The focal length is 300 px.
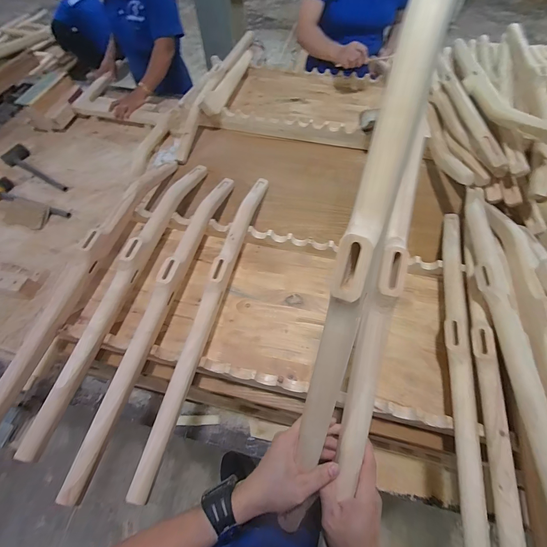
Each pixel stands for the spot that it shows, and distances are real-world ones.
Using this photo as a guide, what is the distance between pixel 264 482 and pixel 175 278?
1.309 feet

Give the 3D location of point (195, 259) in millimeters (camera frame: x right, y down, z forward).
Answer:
(-192, -35, 722)

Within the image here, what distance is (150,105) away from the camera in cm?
127.9

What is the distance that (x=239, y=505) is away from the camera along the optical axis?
1.202ft

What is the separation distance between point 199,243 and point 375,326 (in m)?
0.47

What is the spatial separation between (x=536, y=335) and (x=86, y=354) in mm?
819

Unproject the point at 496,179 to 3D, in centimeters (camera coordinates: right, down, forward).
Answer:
(57.4, -24.2, 75.6)

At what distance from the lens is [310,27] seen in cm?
105.6

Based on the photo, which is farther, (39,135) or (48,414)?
(39,135)

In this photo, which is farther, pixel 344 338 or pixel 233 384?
pixel 233 384

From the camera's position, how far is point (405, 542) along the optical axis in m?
1.16

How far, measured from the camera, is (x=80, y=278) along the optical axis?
62.7 centimetres

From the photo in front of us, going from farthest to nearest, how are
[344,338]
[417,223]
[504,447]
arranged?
[417,223] → [504,447] → [344,338]

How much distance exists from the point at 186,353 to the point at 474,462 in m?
0.50

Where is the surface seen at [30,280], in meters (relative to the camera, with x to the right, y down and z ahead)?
(-0.685, 0.021, 0.839)

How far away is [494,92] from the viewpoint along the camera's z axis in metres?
0.77

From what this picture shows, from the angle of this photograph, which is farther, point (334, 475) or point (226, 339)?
point (226, 339)

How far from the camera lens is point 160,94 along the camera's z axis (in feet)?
4.67

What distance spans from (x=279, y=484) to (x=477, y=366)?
40.8cm

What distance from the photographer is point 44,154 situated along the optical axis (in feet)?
3.86

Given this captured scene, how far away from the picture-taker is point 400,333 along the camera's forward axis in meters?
0.61

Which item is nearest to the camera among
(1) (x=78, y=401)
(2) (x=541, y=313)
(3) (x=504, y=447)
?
(3) (x=504, y=447)

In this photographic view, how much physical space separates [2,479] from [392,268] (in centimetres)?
167.2
